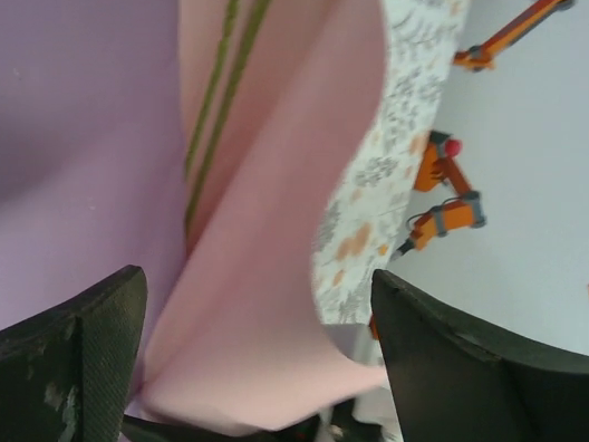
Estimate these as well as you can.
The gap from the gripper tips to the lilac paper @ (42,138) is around 0.13 m.
